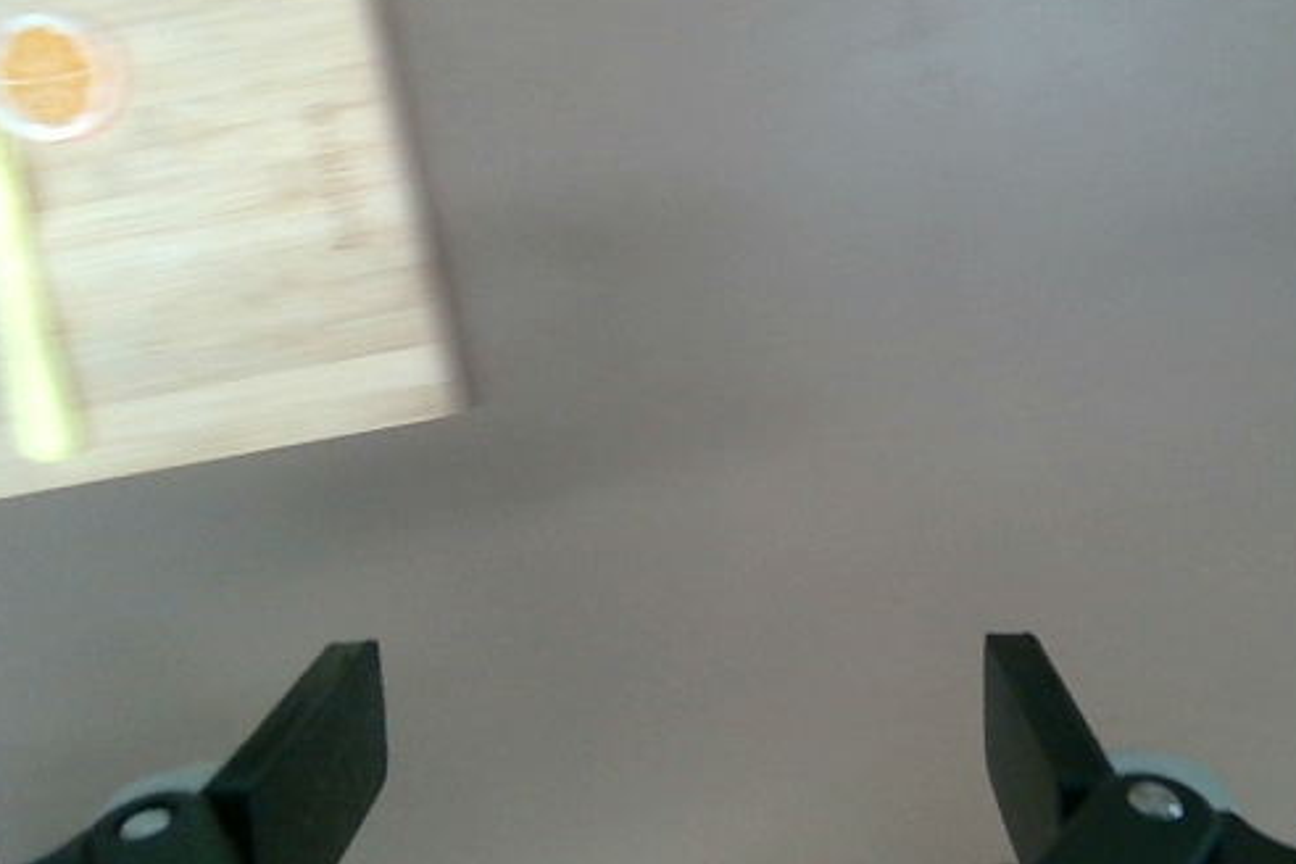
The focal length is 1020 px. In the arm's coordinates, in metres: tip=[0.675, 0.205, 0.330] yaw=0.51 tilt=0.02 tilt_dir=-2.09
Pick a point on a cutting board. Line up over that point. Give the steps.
Cutting board: pixel (233, 243)
Going straight down, the gripper lands at: (732, 321)
Gap right in the image ≈ -0.228 m
Gap up in the image ≈ 0.041 m
Image right, in the arm's axes = (cos(yaw), sin(yaw)) = (cos(0.51), sin(0.51)) = (0.873, 0.488)
Image up, in the arm's axes = (-sin(yaw), cos(yaw)) = (-0.488, 0.873)
Move = gap right × image right + gap up × image up = -0.228 × (0.873, 0.488) + 0.041 × (-0.488, 0.873) = (-0.219, -0.075) m
New position = tip + move = (0.675, 0.205) + (-0.219, -0.075) = (0.456, 0.130) m
Length of the move = √((-0.219)² + (-0.075)²) = 0.231 m
Lined up before moving (within 0.02 m)? 0.231 ≥ 0.02, so no
